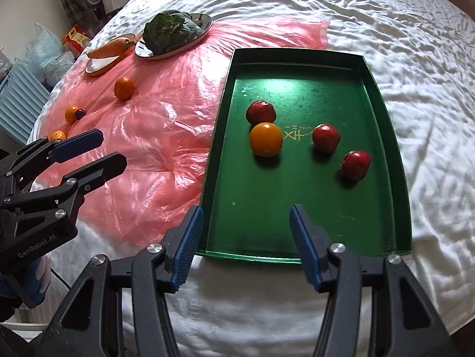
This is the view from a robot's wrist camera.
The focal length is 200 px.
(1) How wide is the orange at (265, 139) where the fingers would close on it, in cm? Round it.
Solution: 4 centimeters.
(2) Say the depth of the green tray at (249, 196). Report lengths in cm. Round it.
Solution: 22 centimeters.
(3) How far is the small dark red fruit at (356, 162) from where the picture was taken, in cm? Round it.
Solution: 19 centimeters.
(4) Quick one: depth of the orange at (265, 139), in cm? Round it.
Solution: 21 centimeters.
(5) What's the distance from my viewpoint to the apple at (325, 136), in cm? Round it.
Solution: 21 centimeters.
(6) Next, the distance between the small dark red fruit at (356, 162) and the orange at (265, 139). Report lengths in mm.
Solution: 101 millimeters.
